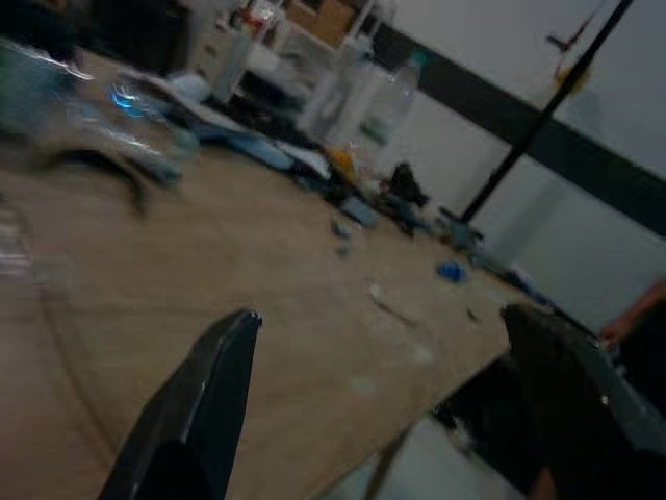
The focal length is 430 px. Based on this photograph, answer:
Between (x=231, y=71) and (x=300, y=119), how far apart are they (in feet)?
0.678

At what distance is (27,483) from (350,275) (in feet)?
1.119

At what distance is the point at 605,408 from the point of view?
68 millimetres

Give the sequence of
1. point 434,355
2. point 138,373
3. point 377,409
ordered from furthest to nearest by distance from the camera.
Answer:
point 434,355 → point 377,409 → point 138,373

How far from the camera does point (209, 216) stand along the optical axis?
40.4 centimetres

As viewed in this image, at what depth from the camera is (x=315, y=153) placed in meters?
0.726

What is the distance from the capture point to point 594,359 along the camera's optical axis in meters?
0.076

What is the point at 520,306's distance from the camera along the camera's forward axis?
0.337 feet

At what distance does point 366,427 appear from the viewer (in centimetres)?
26.0

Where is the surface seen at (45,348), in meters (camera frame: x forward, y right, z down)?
(0.191, -0.132, 0.045)

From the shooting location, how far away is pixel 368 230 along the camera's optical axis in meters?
0.651

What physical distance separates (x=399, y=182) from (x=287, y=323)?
23.17 inches

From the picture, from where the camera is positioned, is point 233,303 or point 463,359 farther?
point 463,359

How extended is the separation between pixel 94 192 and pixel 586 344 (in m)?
0.350

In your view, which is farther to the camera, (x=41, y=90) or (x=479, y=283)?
(x=479, y=283)

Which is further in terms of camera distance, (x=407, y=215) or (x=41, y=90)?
(x=407, y=215)

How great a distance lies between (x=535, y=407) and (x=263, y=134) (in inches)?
26.19

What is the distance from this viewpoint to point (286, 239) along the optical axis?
45.4 centimetres

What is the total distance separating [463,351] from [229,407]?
392 mm

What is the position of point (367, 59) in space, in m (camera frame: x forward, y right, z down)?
(0.901, 0.067, -0.402)

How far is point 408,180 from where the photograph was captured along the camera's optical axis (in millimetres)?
840

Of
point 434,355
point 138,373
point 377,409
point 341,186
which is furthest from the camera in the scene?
point 341,186

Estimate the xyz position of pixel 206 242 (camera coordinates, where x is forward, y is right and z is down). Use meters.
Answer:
(0.359, -0.110, -0.005)
